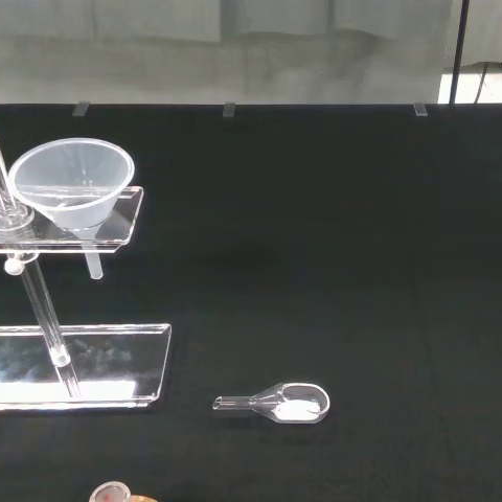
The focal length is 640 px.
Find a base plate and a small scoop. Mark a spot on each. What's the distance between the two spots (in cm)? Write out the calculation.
Base plate: pixel (119, 360), depth ≈ 63.0 cm
Small scoop: pixel (287, 403), depth ≈ 59.3 cm
Gap across the image ≈ 16.9 cm
Depth gap = 63.0 - 59.3 = 3.7 cm
Distance = √(gap across the image² + depth gap²) = √(16.9² + 3.7²) = 17.3 cm
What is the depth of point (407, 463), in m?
0.553
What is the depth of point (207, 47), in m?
1.320
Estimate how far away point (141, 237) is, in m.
0.776
